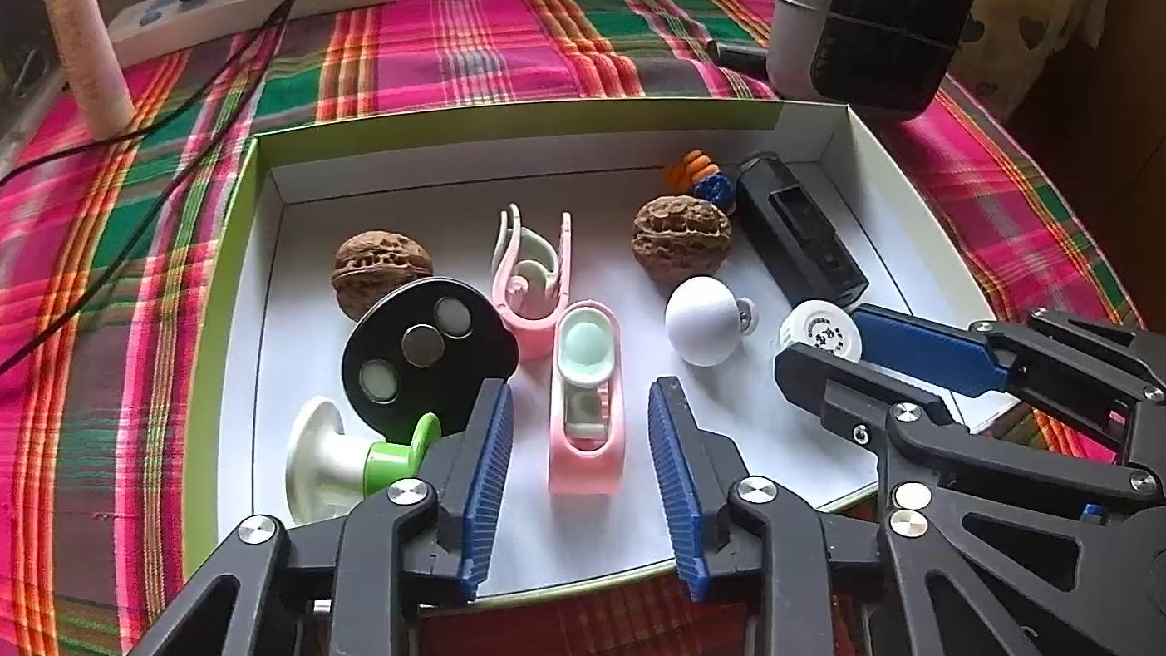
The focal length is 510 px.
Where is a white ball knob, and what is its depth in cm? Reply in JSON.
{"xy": [702, 322], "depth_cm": 13.9}
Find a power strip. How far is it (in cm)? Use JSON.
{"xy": [264, 2], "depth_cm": 25.8}
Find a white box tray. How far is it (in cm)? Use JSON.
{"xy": [244, 302], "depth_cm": 13.1}
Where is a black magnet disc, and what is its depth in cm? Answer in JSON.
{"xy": [426, 363], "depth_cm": 11.9}
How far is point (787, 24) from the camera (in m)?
0.221
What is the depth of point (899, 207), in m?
0.176
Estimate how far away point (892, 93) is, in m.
0.233
